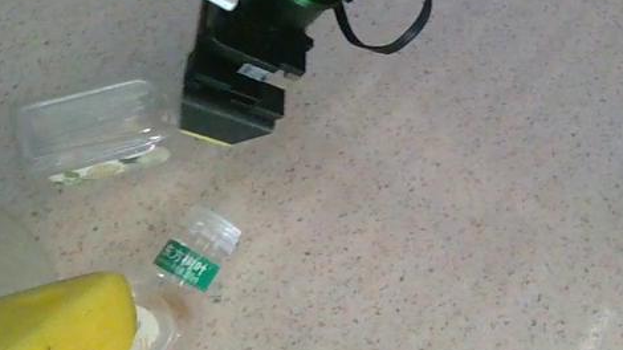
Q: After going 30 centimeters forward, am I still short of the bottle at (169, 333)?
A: No
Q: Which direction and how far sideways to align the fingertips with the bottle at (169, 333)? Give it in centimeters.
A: Estimate: 13.1 centimeters to the left.
